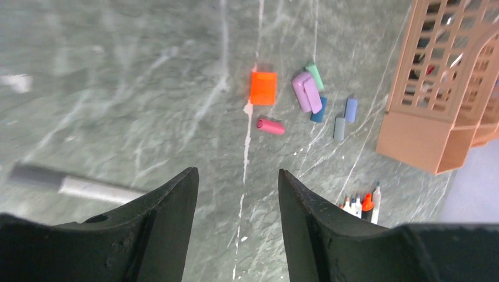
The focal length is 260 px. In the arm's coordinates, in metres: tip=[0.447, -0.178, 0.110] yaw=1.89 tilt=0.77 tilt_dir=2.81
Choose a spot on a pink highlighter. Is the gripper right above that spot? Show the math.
Pink highlighter: pixel (303, 82)
Spot straight below the gripper: (186, 132)
Offset right in the image ≈ 0.122 m
Offset up in the image ≈ 0.043 m
Image right, in the arm's axes = (cos(yaw), sin(yaw)) = (cos(1.89), sin(1.89)) = (-0.314, 0.949)
Image up, in the arm's axes = (-sin(yaw), cos(yaw)) = (-0.949, -0.314)
Move = offset right × image right + offset up × image up = 0.122 × (-0.314, 0.949) + 0.043 × (-0.949, -0.314) = (-0.079, 0.102) m
Target = tip + move = (0.447, -0.178) + (-0.079, 0.102) = (0.368, -0.076) m
Distance to move = √((-0.079)² + 0.102²) = 0.129 m
Lined up (within 0.02 m)? 0.129 ≥ 0.02, so no
